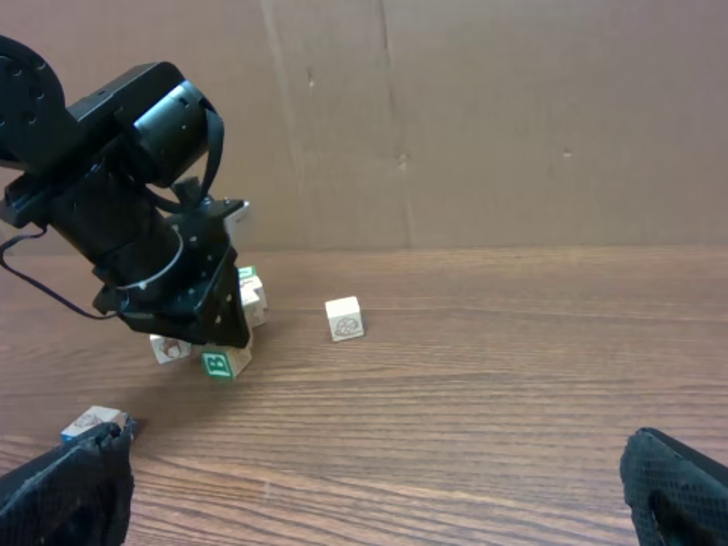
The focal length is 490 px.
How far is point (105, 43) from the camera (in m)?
0.648
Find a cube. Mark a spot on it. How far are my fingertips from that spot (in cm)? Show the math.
Where the fingertips would meet: at (387, 451), depth ≈ 9.5 cm
Cube: at (340, 308), depth ≈ 46.8 cm
Ahead = object depth - fingertip depth = 46.8 - 9.5 = 37.3 cm
Right of the fingertips ≈ -4.5 cm
Down from the fingertips ≈ 0.1 cm
Distance = √(ahead² + right² + down²) = √(37.3² + (-4.5)² + 0.1²) = 37.6 cm
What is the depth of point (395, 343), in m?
0.456
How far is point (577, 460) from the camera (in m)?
0.310
